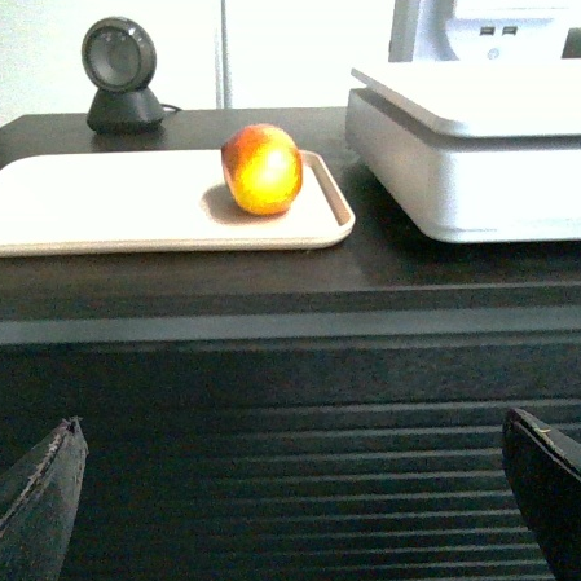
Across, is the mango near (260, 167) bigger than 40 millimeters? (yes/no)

yes

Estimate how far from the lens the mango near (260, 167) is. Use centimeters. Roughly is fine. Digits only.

38

